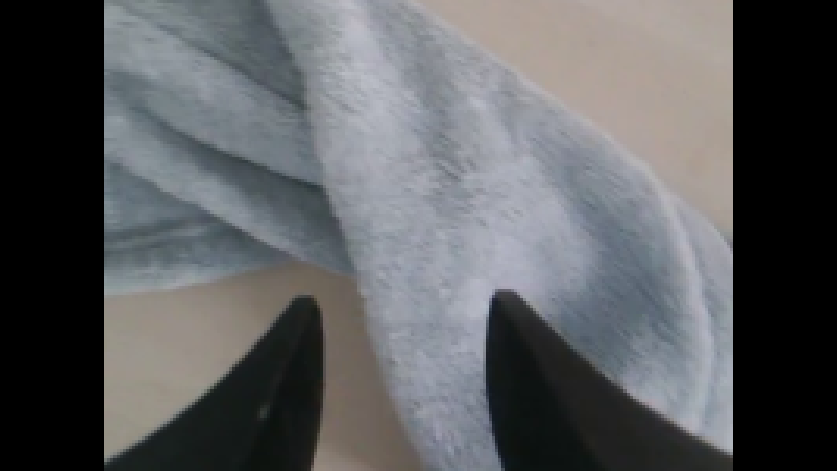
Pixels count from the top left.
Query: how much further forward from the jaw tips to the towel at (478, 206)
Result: 8 cm
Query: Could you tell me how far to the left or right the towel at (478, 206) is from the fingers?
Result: 3 cm to the right
